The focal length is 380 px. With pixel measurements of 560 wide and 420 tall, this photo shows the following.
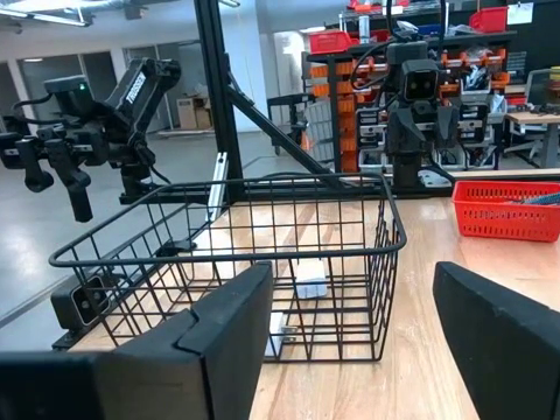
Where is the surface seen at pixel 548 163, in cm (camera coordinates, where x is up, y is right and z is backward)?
(30.1, 174.8, -228.4)

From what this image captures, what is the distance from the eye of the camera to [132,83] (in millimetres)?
808

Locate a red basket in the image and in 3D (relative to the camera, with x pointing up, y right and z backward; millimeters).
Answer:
(512,216), at (-9, 325, -496)

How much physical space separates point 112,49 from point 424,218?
16.495 ft

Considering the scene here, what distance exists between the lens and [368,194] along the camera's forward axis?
28.85 inches

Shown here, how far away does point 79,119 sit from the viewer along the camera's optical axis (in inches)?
27.85

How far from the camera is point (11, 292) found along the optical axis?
234.1cm

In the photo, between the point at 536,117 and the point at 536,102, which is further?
the point at 536,102

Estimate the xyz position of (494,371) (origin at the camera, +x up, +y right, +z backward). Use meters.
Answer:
(-0.033, 0.043, -0.072)

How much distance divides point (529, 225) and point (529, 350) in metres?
0.52

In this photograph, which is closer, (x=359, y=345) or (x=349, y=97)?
(x=359, y=345)

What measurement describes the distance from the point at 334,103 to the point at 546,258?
2.29m

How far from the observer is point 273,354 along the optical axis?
35.1 cm

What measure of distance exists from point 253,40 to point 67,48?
2.19m

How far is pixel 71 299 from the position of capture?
0.42 meters

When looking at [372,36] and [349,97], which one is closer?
[372,36]

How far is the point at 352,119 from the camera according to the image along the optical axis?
8.447 ft

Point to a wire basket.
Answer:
[376,250]

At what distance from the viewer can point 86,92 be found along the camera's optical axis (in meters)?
0.71
